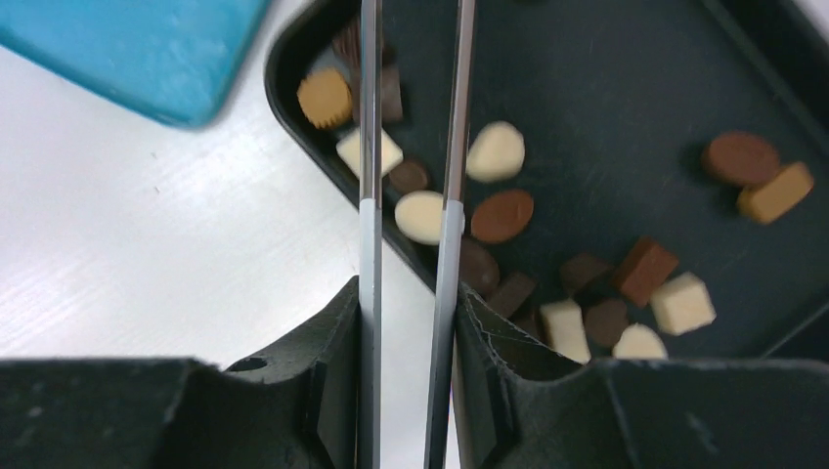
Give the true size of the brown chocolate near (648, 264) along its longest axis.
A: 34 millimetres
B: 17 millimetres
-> A
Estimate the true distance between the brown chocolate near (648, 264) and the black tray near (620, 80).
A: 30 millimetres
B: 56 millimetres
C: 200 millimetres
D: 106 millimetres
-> D
